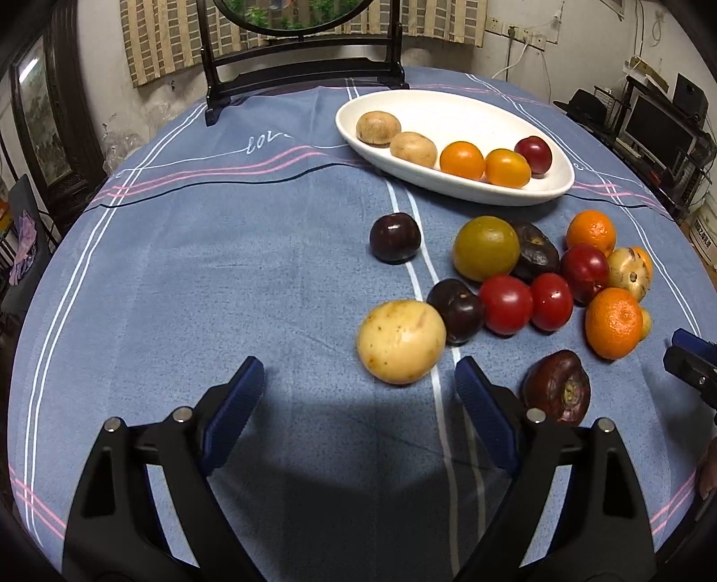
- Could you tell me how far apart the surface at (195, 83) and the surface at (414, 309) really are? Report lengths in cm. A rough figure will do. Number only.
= 130
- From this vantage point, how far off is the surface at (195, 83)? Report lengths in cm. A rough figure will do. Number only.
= 78
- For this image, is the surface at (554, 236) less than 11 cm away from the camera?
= No
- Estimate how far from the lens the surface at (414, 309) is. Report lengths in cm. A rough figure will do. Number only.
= 11
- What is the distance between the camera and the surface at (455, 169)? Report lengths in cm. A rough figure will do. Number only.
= 19
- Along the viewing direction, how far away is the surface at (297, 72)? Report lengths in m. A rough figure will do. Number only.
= 0.38
